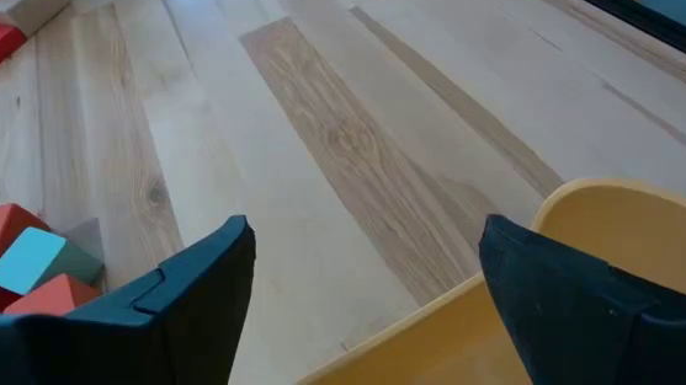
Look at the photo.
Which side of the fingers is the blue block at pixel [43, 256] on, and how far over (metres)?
left: 0.150m
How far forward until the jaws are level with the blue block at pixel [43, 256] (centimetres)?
6.9cm
